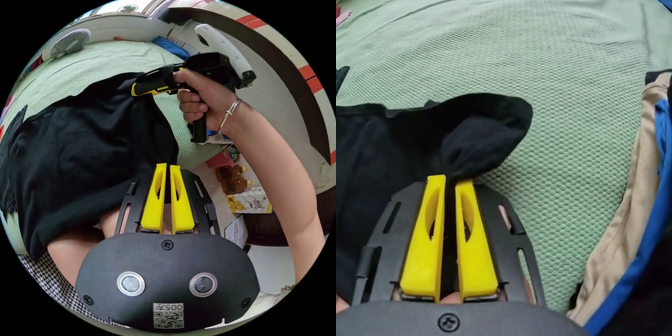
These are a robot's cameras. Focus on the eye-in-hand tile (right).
Depth reading at the black short sleeve shirt at (363, 161) (cm)? Number only. 24.7
Tell me the distance from the camera to the green bed at (532, 50). (Unit: cm) Number only. 30.7
Tell which is farther away: the spot at (541, 327) or the spot at (575, 236). spot at (575, 236)
